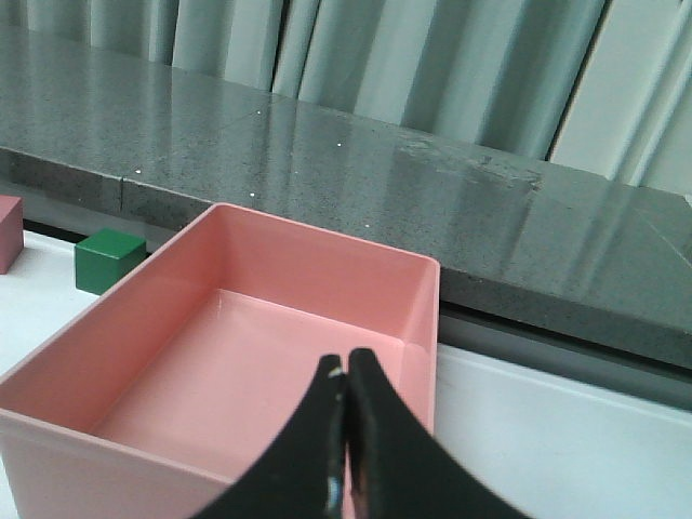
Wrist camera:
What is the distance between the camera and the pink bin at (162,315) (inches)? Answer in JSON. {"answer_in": 18.1}
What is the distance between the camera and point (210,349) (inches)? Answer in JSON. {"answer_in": 19.3}
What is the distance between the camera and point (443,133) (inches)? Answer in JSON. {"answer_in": 40.2}
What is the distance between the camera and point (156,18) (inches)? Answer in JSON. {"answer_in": 39.3}
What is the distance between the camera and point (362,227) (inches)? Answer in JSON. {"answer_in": 23.3}
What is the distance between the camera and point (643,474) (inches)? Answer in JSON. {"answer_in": 18.4}
